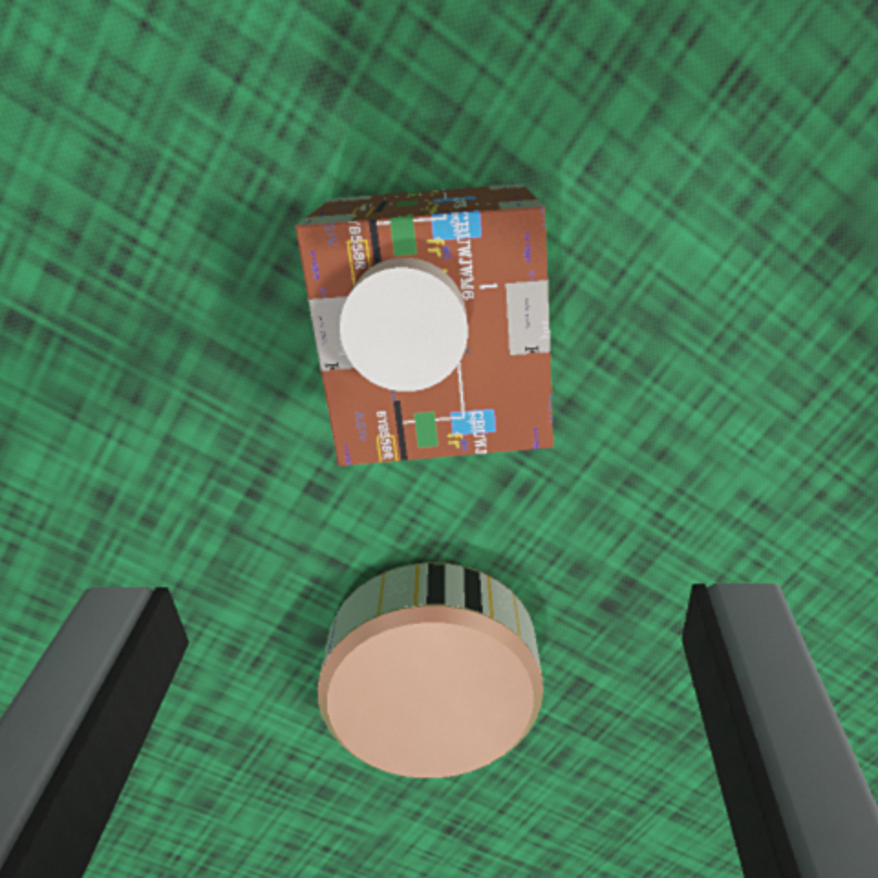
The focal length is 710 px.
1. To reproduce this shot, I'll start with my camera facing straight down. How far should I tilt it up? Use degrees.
25 deg.
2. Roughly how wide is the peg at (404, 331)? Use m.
0.030 m.
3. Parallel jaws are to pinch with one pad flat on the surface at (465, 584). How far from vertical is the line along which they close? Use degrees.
90 deg.
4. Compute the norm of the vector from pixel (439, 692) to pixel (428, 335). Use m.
0.152 m.
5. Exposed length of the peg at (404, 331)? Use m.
0.013 m.
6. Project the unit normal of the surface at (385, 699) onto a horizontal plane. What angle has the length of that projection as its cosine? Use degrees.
90 deg.
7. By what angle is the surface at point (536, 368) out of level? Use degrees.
0 deg.
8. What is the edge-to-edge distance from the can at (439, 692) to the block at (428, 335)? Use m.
0.071 m.
